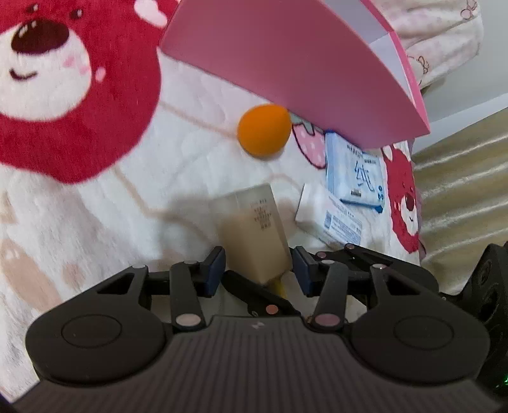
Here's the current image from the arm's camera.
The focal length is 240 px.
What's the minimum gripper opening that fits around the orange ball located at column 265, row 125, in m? Best guess: 0.041 m.
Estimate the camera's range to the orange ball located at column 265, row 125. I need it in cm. 16.2 cm from the camera.
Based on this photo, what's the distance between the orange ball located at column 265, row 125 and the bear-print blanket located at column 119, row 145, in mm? About 99 mm apart.
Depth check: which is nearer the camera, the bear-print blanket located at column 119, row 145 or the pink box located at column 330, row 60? I'd say the bear-print blanket.
